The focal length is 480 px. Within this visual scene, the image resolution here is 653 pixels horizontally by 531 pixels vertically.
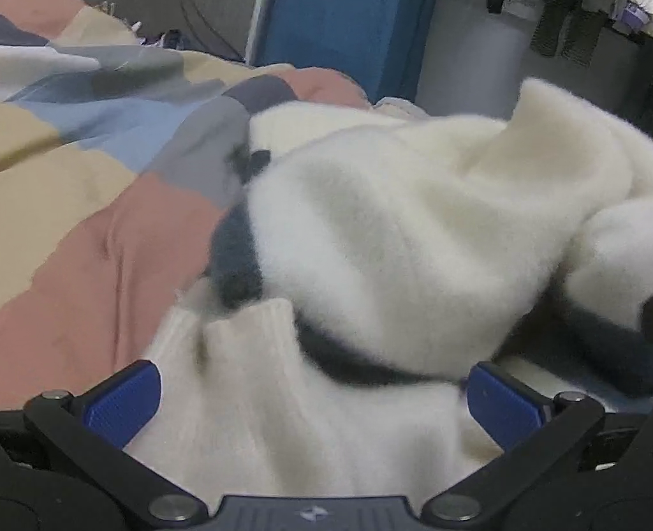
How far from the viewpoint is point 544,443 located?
0.248ft

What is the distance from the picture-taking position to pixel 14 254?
0.706ft

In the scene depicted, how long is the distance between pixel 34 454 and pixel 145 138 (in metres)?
0.325

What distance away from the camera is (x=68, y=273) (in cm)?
21.6

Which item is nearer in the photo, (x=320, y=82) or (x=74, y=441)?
(x=74, y=441)

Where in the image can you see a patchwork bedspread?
(18, 186)

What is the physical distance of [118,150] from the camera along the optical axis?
0.334m

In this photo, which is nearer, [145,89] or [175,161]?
[175,161]

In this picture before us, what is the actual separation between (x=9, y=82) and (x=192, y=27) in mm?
1111

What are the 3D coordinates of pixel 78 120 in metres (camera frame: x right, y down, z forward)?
(-0.208, -0.121, 0.350)

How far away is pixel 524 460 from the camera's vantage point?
0.071 metres

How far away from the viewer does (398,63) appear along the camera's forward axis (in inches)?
81.33

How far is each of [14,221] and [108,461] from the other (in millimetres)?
229

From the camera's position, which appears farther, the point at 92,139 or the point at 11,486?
the point at 92,139

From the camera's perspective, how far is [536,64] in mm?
1970

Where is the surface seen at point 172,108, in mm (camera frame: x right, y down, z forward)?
(-140, -143, 406)

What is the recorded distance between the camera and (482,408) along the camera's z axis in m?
0.130

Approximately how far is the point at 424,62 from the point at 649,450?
2.382m
